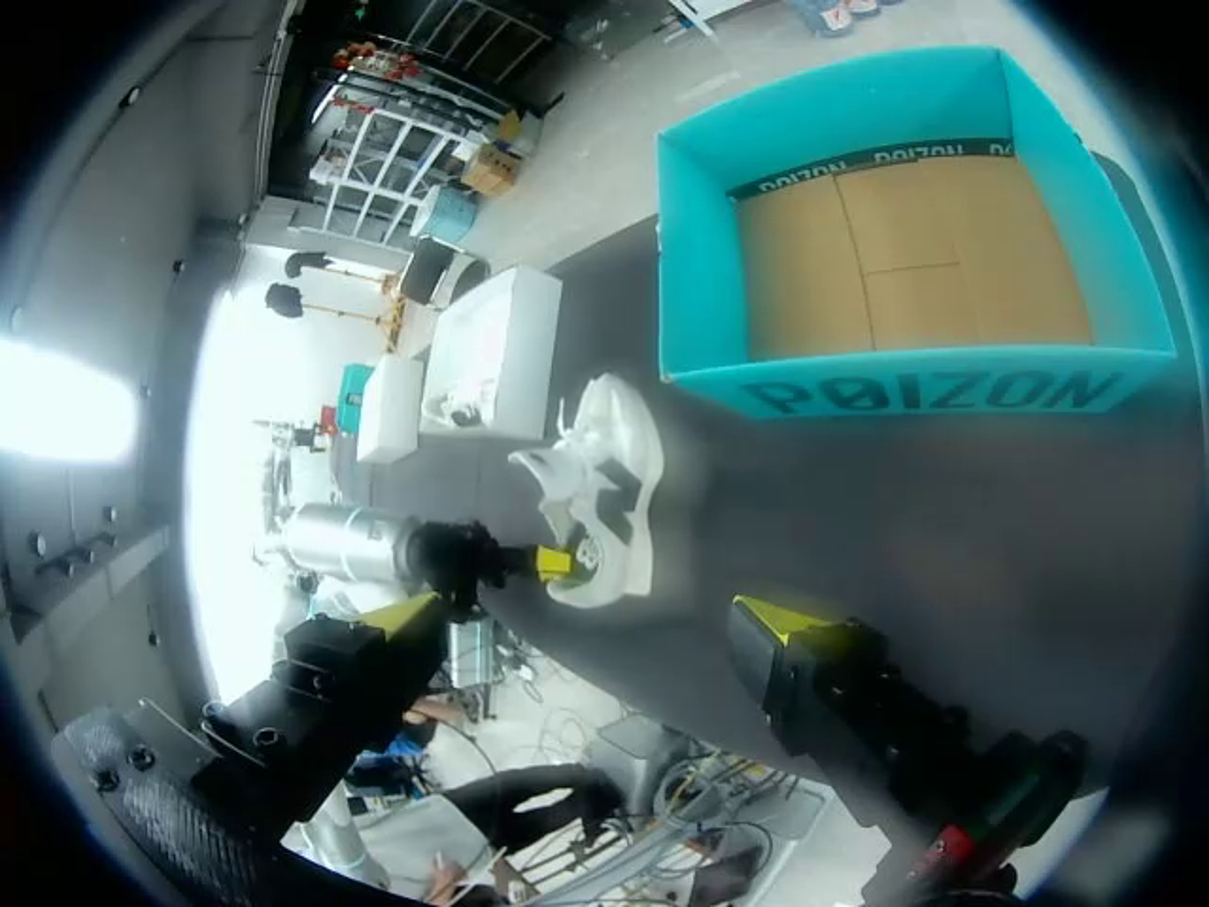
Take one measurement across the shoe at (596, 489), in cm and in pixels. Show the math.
True span ≈ 22.4 cm
Edge pixels: (575, 418), (627, 594)
Apparent span = √((627 − 575)² + (594 − 418)²) = 184 px
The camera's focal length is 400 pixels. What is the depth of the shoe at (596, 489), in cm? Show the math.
Distance from the camera = focal length × true span ÷ apparent span = 400 × 22.4 ÷ 184 = 48.7 cm
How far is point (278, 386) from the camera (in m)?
3.26
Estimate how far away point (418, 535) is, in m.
0.44
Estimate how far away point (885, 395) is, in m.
0.23
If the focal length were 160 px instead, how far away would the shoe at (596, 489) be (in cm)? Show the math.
Distance from the camera = focal length × true span ÷ apparent span = 160 × 22.4 ÷ 184 = 19.5 cm
